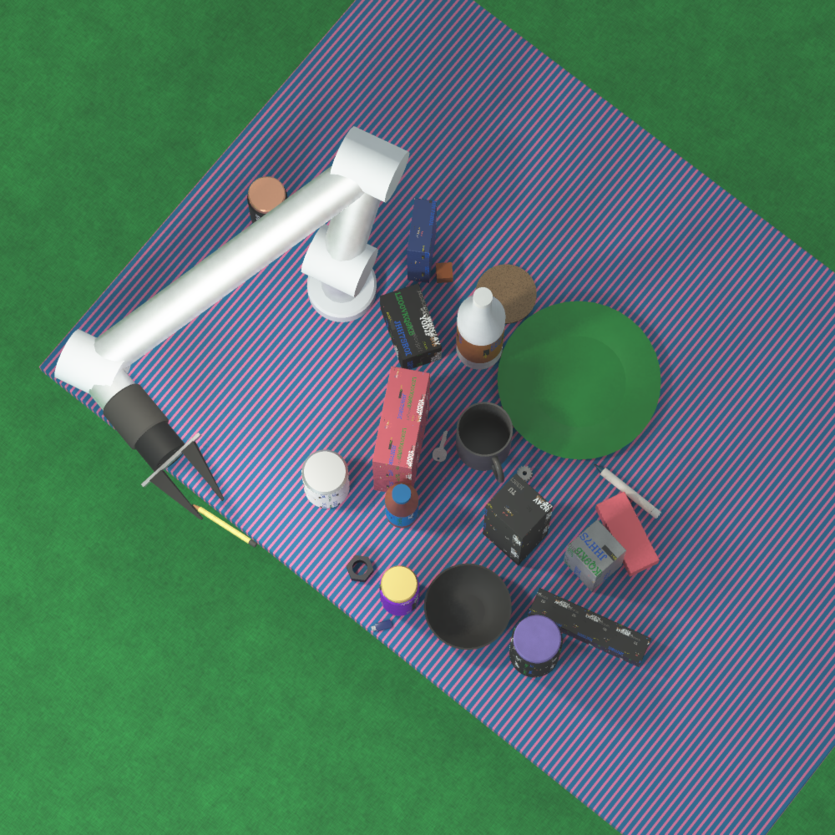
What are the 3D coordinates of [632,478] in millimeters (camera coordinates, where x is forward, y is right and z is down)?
(4974, 349, 98)

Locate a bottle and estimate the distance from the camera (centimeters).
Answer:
(402, 505), 483.9 centimeters

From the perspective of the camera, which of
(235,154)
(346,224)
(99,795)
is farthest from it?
(99,795)

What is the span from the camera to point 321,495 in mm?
4866

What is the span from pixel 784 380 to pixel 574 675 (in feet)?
1.965

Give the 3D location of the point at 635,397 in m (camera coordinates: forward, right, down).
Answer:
(4.996, 0.354, -0.033)

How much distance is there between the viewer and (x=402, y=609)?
4.865 meters

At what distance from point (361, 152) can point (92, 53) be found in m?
1.552

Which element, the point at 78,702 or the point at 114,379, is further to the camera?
the point at 78,702

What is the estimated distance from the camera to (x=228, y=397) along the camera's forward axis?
500.6cm

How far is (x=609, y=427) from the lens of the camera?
4985 millimetres

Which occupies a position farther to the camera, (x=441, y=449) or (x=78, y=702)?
(x=78, y=702)

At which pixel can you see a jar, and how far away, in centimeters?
(399, 590), 480.9 centimeters

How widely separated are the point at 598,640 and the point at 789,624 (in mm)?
313

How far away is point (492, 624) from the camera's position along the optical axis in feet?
16.094

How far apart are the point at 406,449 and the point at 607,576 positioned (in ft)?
1.343

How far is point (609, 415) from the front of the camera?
4.995 meters

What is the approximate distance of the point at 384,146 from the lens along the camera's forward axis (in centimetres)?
471.4

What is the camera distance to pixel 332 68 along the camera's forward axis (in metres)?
5.141
